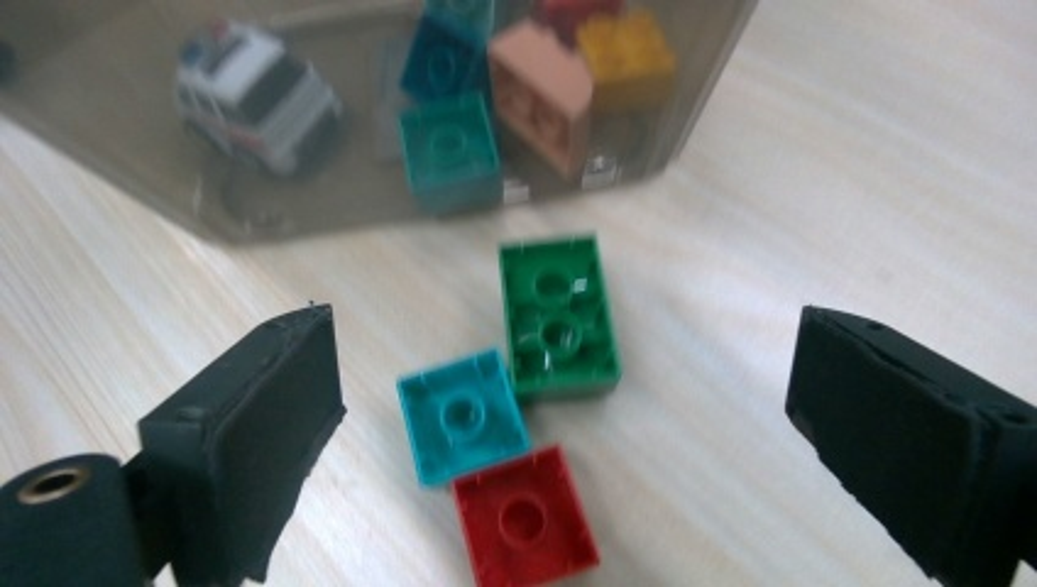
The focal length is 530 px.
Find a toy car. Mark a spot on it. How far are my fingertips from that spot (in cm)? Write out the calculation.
Where the fingertips would meet: at (559, 324), depth ≈ 11.2 cm
Toy car: at (258, 86), depth ≈ 12.5 cm
Forward = object depth − fingertip depth = 12.5 − 11.2 = 1.3 cm
Right of the fingertips ≈ -7.0 cm
Down from the fingertips ≈ -5.5 cm
Total distance = √(forward² + right² + down²) = √(1.3² + (-7.0)² + (-5.5)²) = 9.0 cm
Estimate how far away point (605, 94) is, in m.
0.150
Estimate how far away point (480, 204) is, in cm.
19.9
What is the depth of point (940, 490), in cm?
6.4
